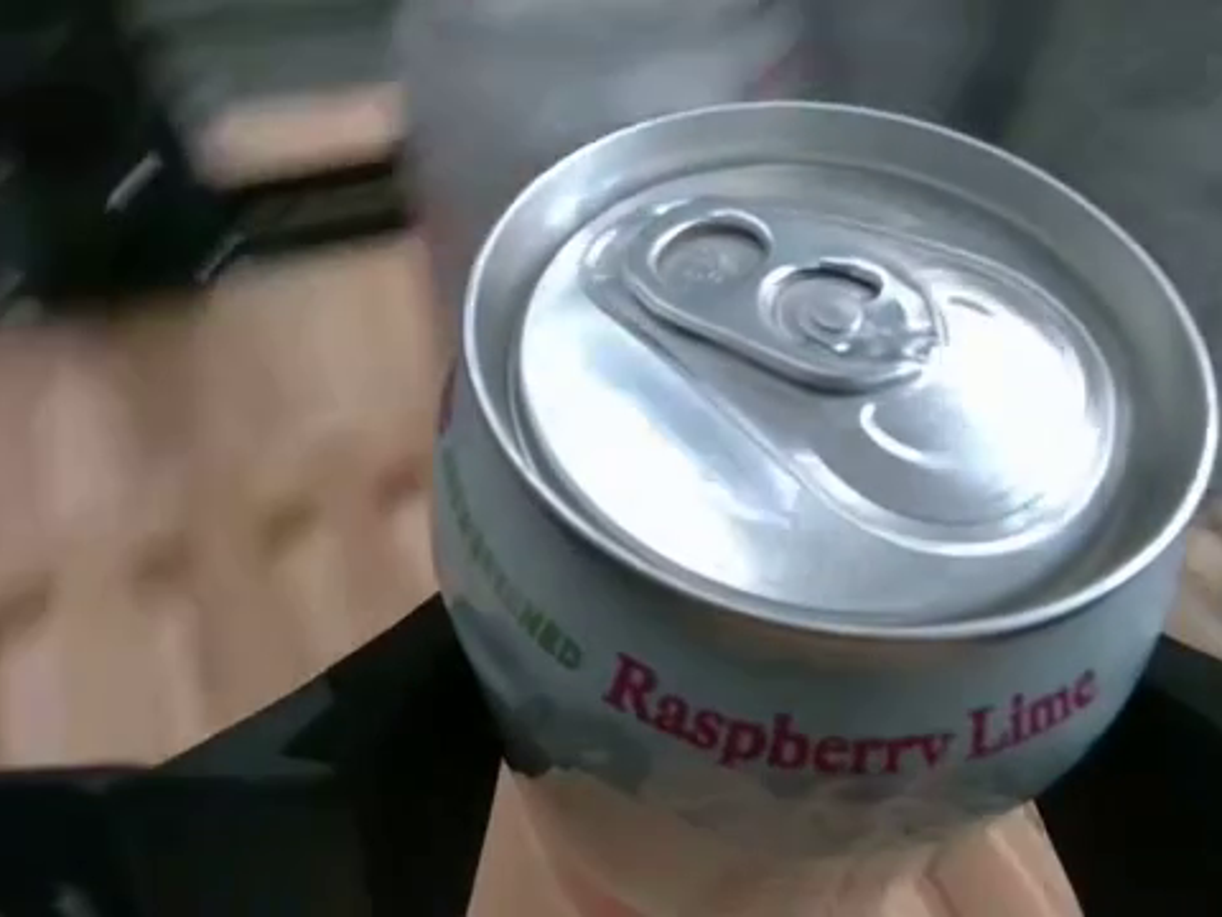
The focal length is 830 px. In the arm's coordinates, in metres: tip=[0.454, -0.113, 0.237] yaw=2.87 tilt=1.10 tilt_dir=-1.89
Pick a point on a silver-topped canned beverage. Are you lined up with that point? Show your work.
Silver-topped canned beverage: at (826, 441)
Going straight down, the gripper lands at: (772, 598)
Gap right in the image ≈ -0.006 m (measured in the arm's xy plane; from this camera angle, the point appears right of the landing spot)
Gap up in the image ≈ -0.019 m (measured in the arm's xy plane; from this camera angle, the point appears above the landing spot)
Image right, in the arm's axes = (cos(yaw), sin(yaw)) = (cos(2.87), sin(2.87)) = (-0.963, 0.268)
Image up, in the arm's axes = (-sin(yaw), cos(yaw)) = (-0.268, -0.963)
Move = gap right × image right + gap up × image up = -0.006 × (-0.963, 0.268) + (-0.019) × (-0.268, -0.963) = (0.011, 0.017) m
New position = tip + move = (0.454, -0.113) + (0.011, 0.017) = (0.465, -0.096) m
Length of the move = √(0.011² + 0.017²) = 0.02025 m
Lined up (within 0.02 m)? 0.02025 ≥ 0.02, so no
